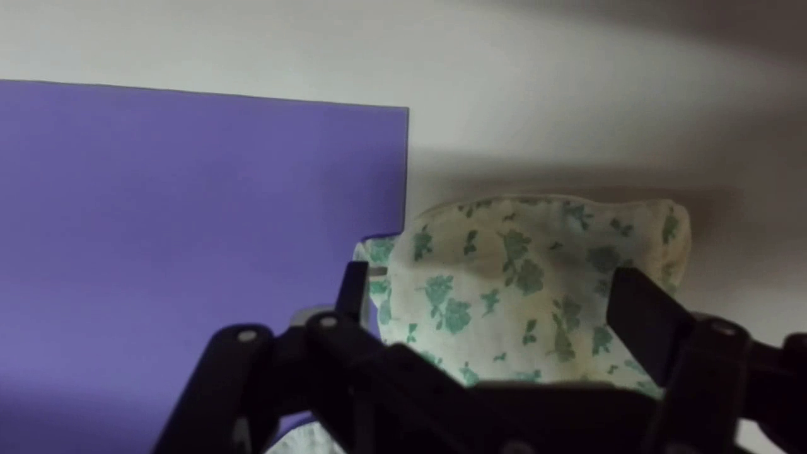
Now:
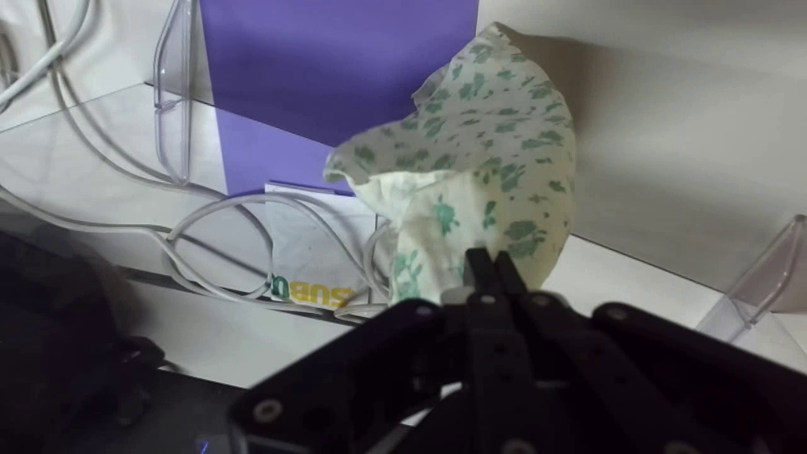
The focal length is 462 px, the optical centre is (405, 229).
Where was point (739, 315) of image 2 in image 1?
out of view
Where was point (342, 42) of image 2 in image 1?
[156, 396]
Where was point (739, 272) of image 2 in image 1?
out of view
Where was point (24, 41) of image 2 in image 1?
out of view
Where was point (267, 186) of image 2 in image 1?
out of view
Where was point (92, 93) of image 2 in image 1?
out of view
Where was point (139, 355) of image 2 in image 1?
out of view
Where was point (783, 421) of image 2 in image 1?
on the gripper
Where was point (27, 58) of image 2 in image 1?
out of view
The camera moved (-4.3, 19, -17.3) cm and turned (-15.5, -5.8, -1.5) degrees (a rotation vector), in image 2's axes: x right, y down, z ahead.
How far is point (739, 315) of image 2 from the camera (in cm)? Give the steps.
Same point in image 1: out of view, so can't triangulate
Depth ≈ 49.5 cm
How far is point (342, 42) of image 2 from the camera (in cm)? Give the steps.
Same point in image 1: (156, 396)
Lens distortion: small
Corrected for the turn = (156, 396) rotated by (15.5, 5.8, 1.5) degrees = (223, 255)
Shift in y = 255 - 42 = 213 px
Pixels from centre = 255 - 229 = 26 px
Depth = (focal length · move down - pixels from centre · move ahead) / shift = (462 · 19 - 26 · (-17.3)) / 213 = (8778 - (-449.8)) / 213 = 9227.8 / 213 = 43.3 cm
